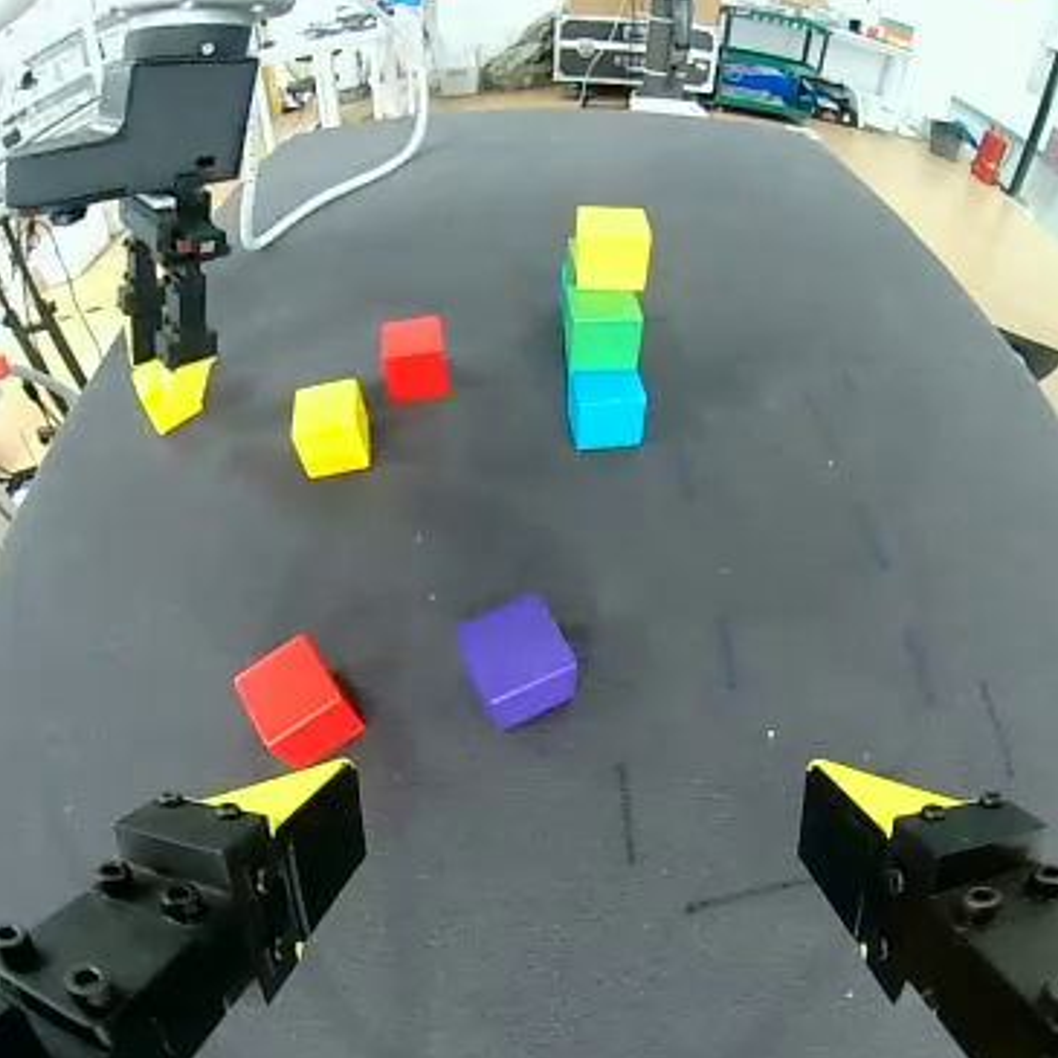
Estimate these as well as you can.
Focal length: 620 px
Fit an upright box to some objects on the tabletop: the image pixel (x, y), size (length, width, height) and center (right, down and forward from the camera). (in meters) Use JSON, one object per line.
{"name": "purple cube", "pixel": [520, 665], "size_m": [0.032, 0.031, 0.030], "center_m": [-0.004, 0.047, 0.200]}
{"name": "blue cube", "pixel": [607, 410], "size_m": [0.031, 0.018, 0.029], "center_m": [0.035, -0.050, 0.271]}

